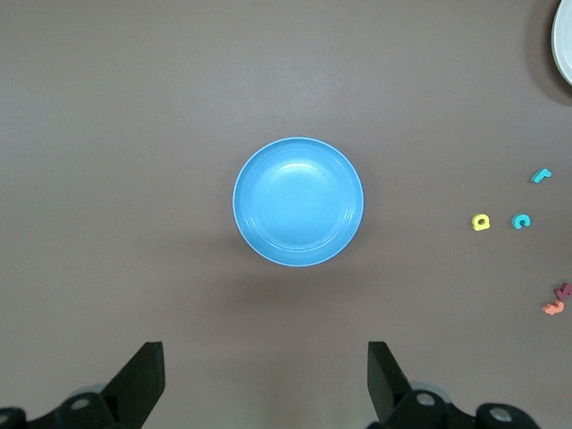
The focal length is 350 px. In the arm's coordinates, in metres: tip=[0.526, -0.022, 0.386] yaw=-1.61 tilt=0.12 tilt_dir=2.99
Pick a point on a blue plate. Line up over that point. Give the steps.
Blue plate: at (298, 202)
Where the gripper would land: (285, 207)
Gap right in the picture ≈ 0.022 m
Gap up in the picture ≈ 0.007 m
Picture right, in the arm's axes = (cos(yaw), sin(yaw)) = (cos(-1.61), sin(-1.61)) = (-0.039, -0.999)
Picture up, in the arm's axes = (-sin(yaw), cos(yaw)) = (0.999, -0.039)
Move = gap right × picture right + gap up × picture up = 0.022 × (-0.039, -0.999) + 0.007 × (0.999, -0.039) = (0.006, -0.022) m
Goal = tip + move = (0.526, -0.022) + (0.006, -0.022) = (0.532, -0.044) m
Distance to move = √(0.006² + (-0.022)²) = 0.023 m
Lined up to begin with (within 0.02 m)? 0.023 ≥ 0.02, so no
